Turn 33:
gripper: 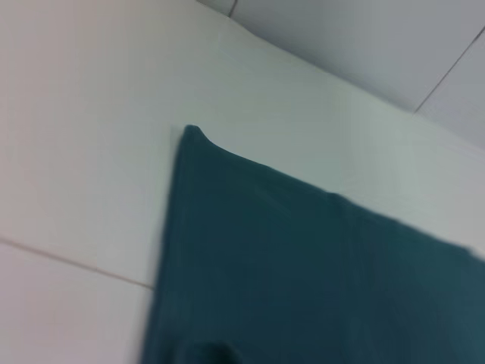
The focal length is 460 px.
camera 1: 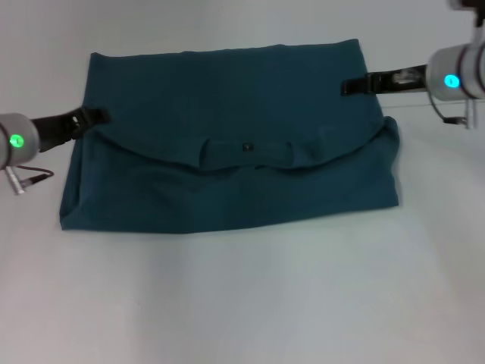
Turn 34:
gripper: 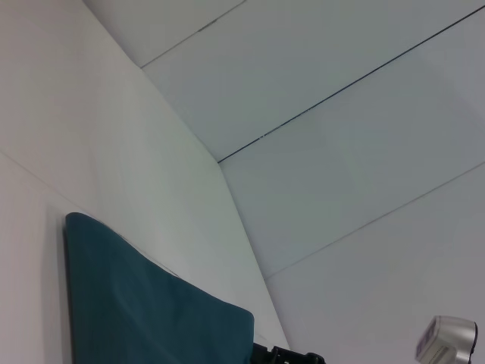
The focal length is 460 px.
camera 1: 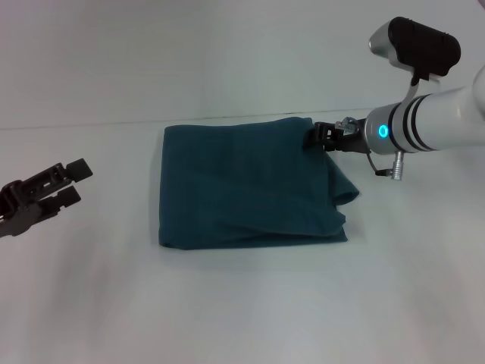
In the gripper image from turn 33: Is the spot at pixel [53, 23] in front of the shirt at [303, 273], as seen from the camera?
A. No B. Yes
A
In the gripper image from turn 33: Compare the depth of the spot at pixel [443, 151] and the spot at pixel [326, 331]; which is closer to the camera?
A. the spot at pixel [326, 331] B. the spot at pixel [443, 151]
A
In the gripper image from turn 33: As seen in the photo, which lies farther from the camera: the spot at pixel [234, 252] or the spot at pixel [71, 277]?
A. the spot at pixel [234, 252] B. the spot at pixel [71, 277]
A
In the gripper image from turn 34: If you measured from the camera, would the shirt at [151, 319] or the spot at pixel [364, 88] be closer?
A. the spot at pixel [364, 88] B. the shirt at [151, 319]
B
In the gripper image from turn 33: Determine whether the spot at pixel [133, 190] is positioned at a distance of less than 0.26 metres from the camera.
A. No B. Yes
A
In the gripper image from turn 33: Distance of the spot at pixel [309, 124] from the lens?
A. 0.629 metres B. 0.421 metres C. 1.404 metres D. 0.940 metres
A
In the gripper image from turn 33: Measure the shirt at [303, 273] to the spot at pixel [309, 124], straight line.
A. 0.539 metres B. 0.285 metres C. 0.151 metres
B
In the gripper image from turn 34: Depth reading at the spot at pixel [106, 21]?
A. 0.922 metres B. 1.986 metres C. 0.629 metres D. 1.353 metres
A
